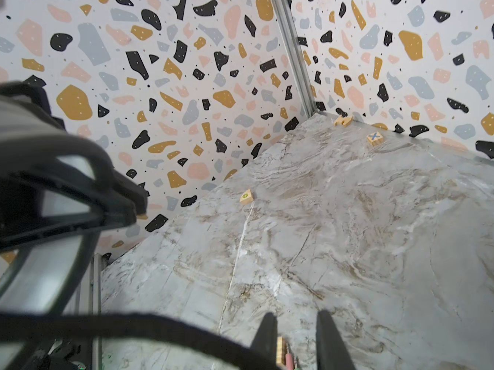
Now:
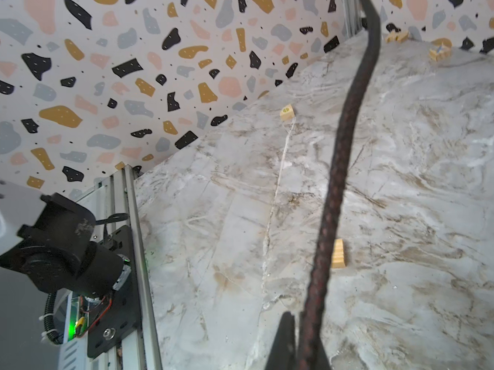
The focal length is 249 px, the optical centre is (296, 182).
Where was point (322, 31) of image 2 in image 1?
[282, 115]
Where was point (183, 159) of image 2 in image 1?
[150, 246]
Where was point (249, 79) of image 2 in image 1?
[217, 162]
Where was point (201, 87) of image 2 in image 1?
[170, 175]
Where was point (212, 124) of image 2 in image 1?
[182, 205]
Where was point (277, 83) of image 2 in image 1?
[244, 162]
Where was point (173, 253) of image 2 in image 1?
[129, 356]
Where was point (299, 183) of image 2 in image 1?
[252, 274]
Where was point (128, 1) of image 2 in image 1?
[100, 115]
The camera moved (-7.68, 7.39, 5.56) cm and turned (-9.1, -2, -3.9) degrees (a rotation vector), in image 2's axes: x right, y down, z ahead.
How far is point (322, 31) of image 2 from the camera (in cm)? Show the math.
In image 1: (282, 115)
Lens distortion: small, but non-square pixels can throw off triangulation
Depth ≈ 72.1 cm
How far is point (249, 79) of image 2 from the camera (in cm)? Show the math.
In image 1: (217, 162)
Lens distortion: small, but non-square pixels can throw off triangulation
Depth ≈ 67.9 cm
